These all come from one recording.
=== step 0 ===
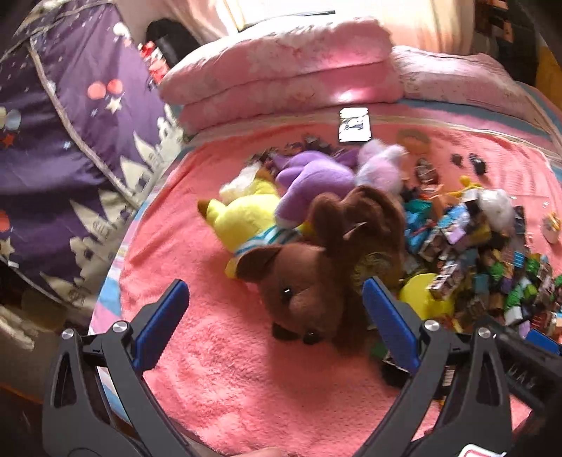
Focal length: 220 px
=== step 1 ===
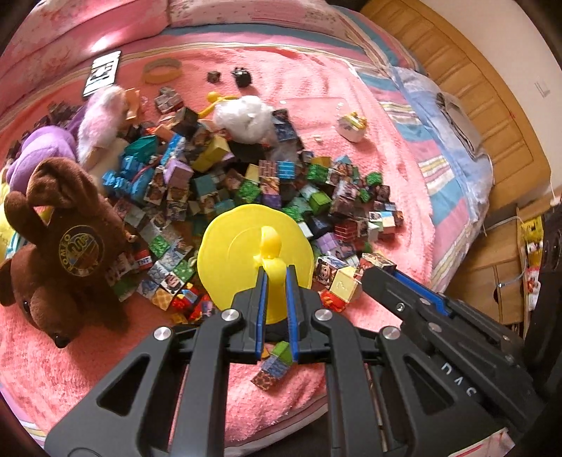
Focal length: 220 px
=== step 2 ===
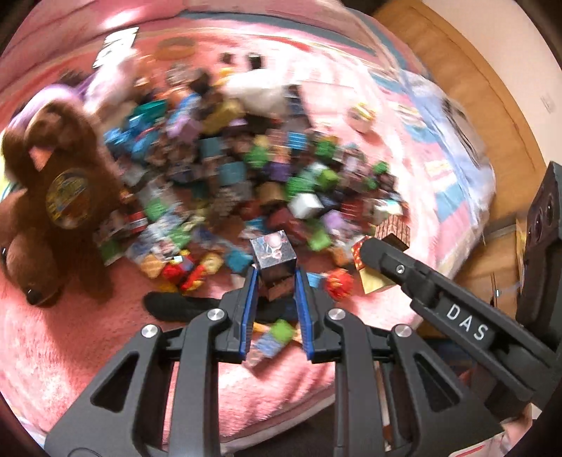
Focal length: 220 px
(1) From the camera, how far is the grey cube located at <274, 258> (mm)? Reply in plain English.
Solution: Maybe 115mm.
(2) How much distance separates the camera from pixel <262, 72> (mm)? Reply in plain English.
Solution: It's about 221mm away.
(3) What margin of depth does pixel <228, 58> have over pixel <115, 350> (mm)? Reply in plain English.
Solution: Estimated 185mm.
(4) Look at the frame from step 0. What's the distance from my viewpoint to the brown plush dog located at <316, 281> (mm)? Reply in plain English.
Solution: Estimated at 193mm.
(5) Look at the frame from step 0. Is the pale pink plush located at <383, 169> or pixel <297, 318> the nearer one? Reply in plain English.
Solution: That's pixel <297, 318>.
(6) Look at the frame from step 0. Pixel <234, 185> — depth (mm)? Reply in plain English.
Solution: Estimated at 376mm.
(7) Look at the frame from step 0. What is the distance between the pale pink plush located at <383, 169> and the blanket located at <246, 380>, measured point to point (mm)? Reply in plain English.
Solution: Roughly 349mm.
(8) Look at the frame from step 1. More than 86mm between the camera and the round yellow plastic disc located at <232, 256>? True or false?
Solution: true
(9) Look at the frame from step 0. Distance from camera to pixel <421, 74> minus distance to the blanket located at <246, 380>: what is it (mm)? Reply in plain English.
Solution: 240mm farther.
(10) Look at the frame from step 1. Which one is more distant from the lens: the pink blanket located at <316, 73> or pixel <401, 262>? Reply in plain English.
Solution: The pink blanket located at <316, 73>.
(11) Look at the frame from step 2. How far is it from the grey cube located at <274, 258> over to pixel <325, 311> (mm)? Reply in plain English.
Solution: Close to 42mm.
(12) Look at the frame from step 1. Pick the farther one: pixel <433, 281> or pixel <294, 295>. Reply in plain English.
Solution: Pixel <433, 281> is deeper.
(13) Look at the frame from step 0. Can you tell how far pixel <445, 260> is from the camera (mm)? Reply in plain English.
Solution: The depth is 207mm.
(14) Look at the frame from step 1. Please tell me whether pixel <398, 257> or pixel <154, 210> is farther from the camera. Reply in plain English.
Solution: I'd go with pixel <398, 257>.
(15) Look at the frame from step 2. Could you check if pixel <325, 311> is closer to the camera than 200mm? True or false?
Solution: true
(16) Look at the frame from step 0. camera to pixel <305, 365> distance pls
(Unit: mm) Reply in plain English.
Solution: Roughly 220mm.
